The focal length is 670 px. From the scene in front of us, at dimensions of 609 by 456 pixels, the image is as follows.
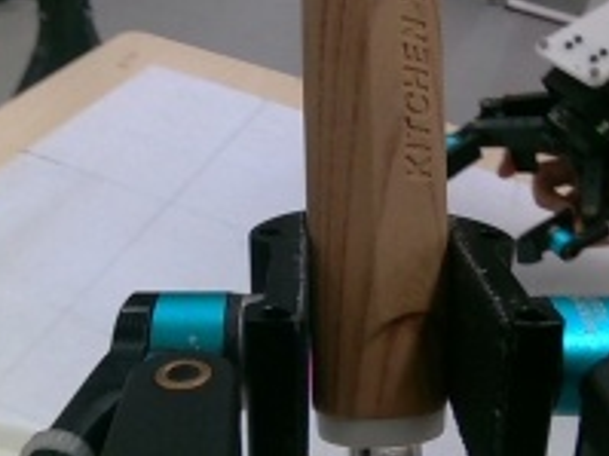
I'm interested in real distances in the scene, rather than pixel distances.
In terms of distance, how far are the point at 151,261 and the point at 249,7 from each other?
259.5 cm

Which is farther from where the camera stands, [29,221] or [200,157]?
[200,157]

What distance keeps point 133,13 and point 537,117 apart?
95.77 inches

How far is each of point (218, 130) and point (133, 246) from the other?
18.5 cm

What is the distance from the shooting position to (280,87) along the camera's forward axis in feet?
2.40

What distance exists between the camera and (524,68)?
286.1cm

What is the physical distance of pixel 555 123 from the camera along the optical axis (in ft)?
1.43

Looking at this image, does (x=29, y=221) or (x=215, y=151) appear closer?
(x=29, y=221)

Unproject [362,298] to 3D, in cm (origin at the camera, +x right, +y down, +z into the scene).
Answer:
(0.7, 0.8, 7.8)

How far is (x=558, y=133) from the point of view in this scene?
43.8cm

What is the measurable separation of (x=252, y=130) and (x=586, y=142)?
0.31m

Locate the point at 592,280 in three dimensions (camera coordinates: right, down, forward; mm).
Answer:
(231, 42, 528)

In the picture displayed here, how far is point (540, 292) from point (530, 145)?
119 mm

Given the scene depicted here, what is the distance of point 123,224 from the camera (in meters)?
0.49

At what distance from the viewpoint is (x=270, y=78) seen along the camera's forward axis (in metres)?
0.75

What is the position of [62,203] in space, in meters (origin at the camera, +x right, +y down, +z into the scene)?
(-0.179, -0.018, 0.495)

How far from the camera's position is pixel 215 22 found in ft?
8.81

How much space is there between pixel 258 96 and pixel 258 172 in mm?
145

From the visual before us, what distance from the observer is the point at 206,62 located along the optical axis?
0.75 m

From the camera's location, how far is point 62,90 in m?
0.65
